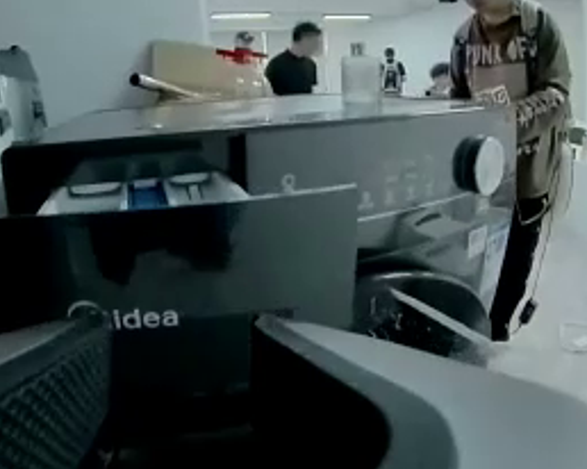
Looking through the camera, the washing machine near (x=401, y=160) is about 32.8 cm away.
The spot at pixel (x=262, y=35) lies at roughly 547.3 cm from the camera.
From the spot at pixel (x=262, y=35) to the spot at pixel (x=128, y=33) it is 495.1 cm.
